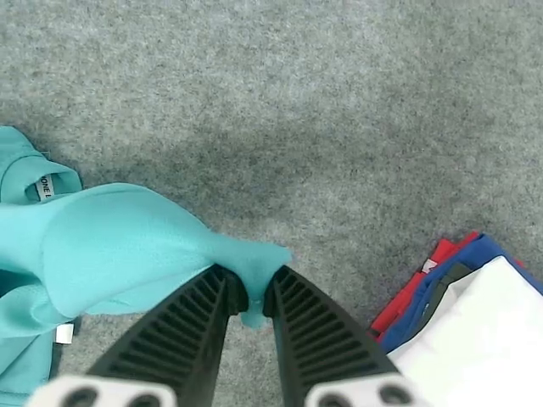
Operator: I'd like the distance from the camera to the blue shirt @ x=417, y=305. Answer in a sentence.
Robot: The distance between the lens and the blue shirt @ x=417, y=305 is 26 centimetres.
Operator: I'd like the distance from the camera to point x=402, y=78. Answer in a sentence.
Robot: The distance between the lens and point x=402, y=78 is 28 centimetres.
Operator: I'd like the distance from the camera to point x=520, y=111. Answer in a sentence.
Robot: The distance between the lens and point x=520, y=111 is 29 centimetres.
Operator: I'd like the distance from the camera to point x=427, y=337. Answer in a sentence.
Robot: The distance between the lens and point x=427, y=337 is 22 centimetres.
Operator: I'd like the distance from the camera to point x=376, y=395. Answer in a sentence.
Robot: The distance between the lens and point x=376, y=395 is 8 centimetres.
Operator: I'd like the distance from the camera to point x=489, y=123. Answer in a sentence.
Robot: The distance between the lens and point x=489, y=123 is 29 centimetres.
